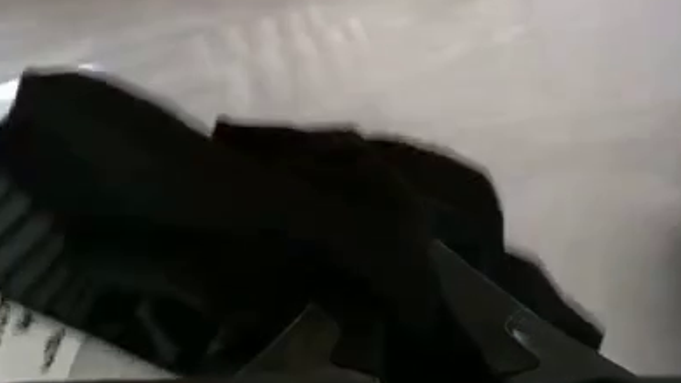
Who's closer to the camera, the spot at pixel (96, 61) or the spot at pixel (392, 263)?
=> the spot at pixel (392, 263)
depth of the spot at pixel (591, 192)
Use cm.
=> 34 cm
Say the depth of the spot at pixel (523, 317). Use cm.
=> 7 cm
Which one is deeper in the image, the spot at pixel (422, 114) or the spot at pixel (650, 96)?
=> the spot at pixel (650, 96)
how about the spot at pixel (155, 58), is it farther than 40 cm from the camera
=> no
